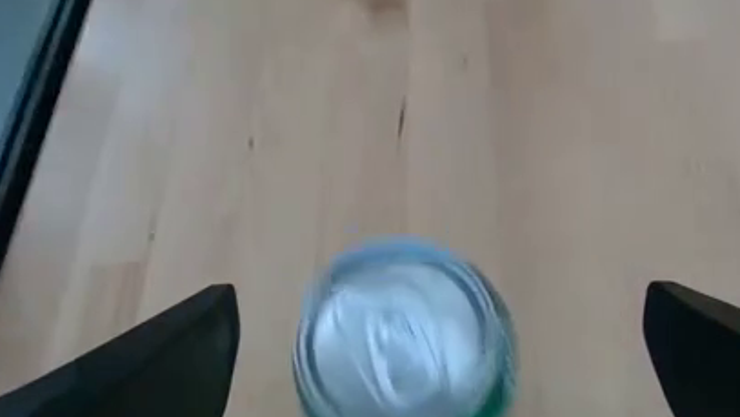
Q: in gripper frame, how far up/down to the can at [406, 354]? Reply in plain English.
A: Shift 33 mm down.
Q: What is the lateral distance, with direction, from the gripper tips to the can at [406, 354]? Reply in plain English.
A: Looks like 7 mm left.
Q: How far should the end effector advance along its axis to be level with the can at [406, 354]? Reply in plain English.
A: Around 36 mm to go.
